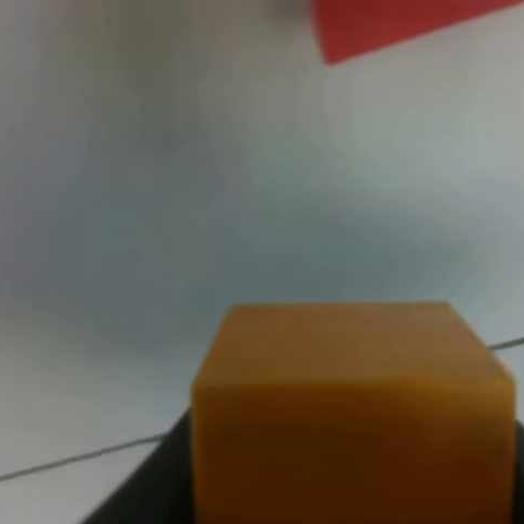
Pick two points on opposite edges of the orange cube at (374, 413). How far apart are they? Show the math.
Real size ≈ 4.4 cm
Opposite edges: (192, 413), (514, 413)
Size in the image = 514 - 192 = 322 px
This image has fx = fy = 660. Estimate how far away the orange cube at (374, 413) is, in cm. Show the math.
Depth = focal length · real size / size in the image = 660 · 4.4 / 322 = 9.0 cm
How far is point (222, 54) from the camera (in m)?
0.137
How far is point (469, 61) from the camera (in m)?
0.147
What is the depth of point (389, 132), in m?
0.156
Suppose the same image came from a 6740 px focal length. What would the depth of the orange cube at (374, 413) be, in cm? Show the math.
Depth = focal length · real size / size in the image = 6740 · 4.4 / 322 = 92.1 cm
